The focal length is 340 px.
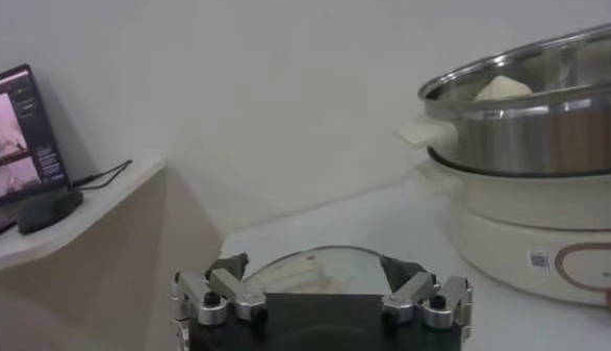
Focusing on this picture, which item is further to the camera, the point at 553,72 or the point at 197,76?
the point at 197,76

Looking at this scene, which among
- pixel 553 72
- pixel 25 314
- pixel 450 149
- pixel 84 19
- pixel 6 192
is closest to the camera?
pixel 450 149

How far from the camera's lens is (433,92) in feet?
1.507

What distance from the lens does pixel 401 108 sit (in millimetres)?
678

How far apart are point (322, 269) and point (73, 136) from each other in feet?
1.945

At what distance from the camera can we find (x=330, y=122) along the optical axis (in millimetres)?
690

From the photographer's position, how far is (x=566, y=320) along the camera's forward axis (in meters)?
0.334

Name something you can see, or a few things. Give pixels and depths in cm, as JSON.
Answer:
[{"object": "steamer", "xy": [551, 120], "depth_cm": 27.4}, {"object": "laptop", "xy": [9, 141], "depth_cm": 67.9}, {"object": "cover", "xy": [327, 257], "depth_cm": 55.1}]

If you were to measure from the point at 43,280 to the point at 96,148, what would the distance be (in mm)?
390

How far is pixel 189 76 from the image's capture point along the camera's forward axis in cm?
66.8

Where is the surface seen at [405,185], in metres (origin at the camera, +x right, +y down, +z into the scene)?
(0.203, 0.021, 0.696)

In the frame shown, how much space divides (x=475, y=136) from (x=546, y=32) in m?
0.463

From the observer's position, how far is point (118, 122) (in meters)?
0.700

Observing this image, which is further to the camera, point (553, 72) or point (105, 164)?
point (105, 164)

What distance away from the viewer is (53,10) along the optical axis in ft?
2.086

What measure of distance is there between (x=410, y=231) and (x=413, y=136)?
231mm

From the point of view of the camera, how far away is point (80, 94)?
0.684 m

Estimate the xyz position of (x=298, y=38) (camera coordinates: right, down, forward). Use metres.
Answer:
(-0.014, -0.257, 0.641)
